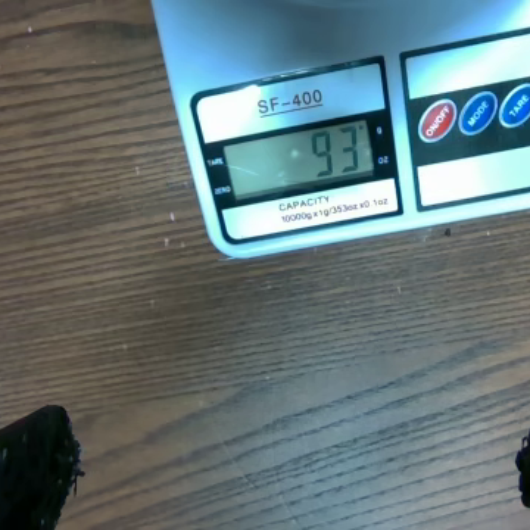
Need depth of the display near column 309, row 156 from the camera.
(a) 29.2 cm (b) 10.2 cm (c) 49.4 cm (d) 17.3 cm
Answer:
(d)
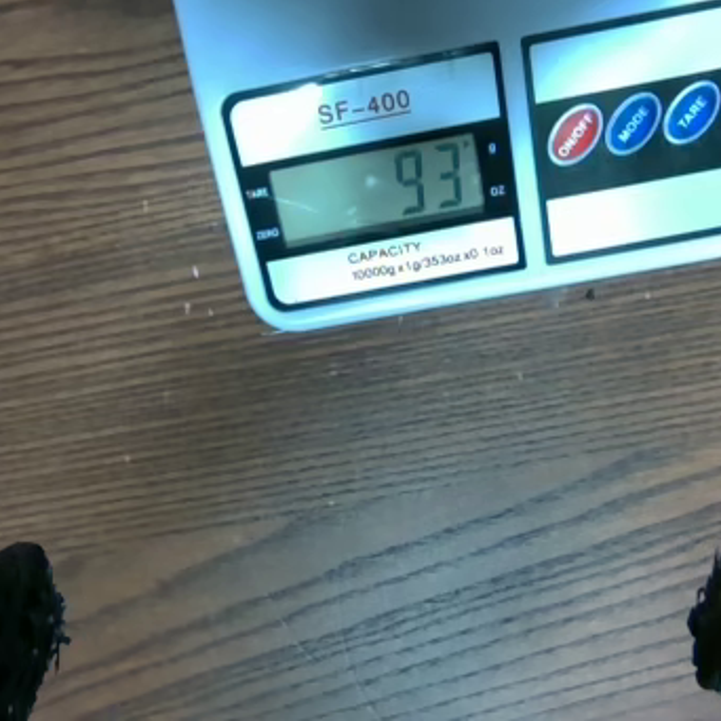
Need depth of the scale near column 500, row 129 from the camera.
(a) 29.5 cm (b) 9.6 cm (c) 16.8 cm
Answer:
(c)
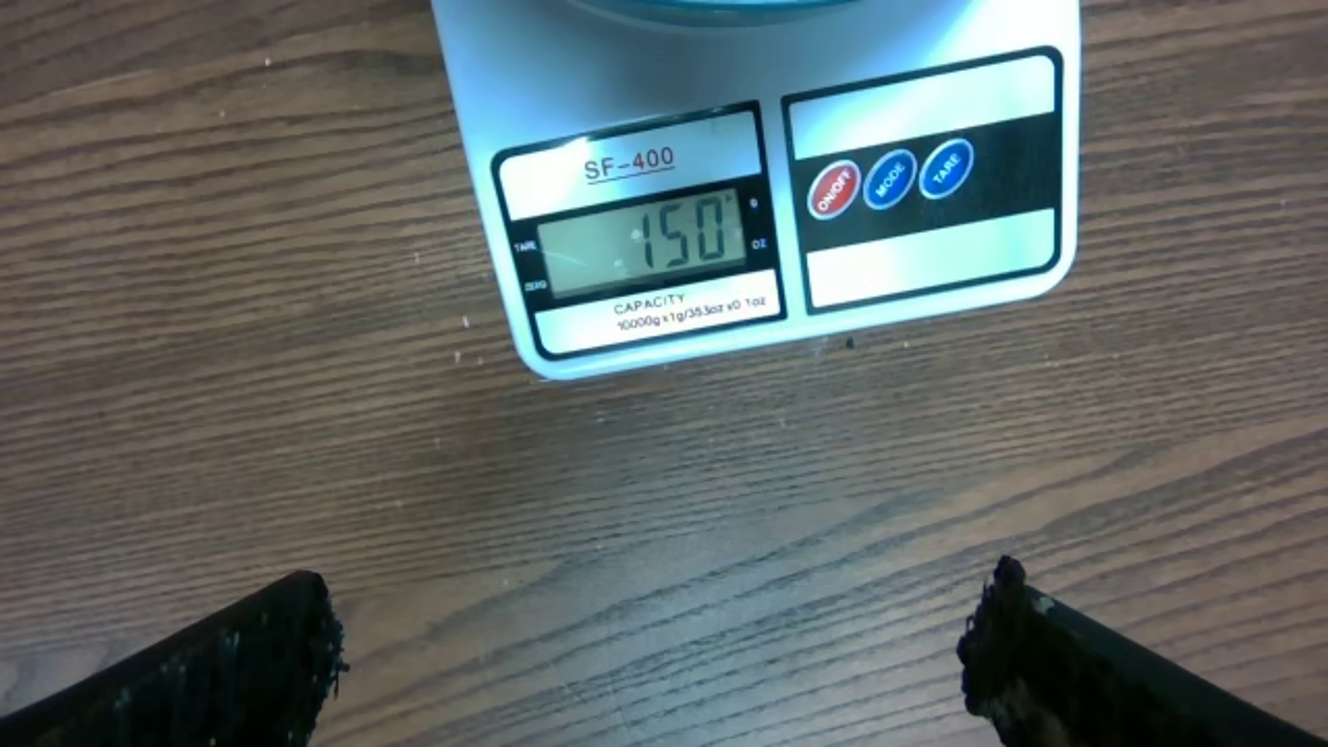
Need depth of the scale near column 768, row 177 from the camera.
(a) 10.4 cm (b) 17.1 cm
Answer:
(b)
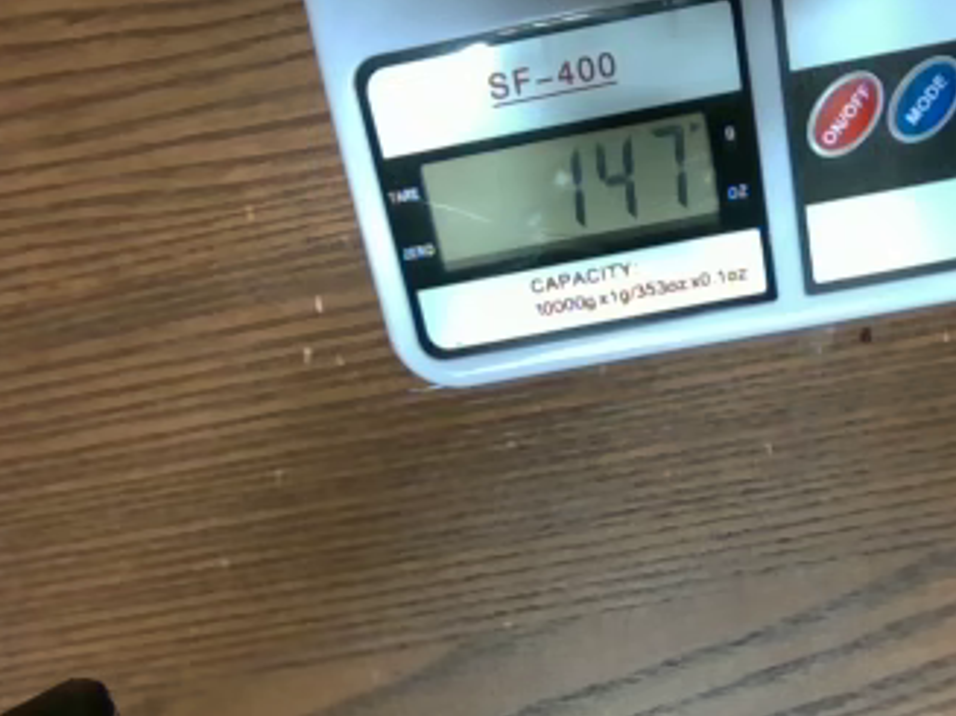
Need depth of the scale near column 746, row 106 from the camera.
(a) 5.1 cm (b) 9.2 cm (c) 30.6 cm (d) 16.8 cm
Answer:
(d)
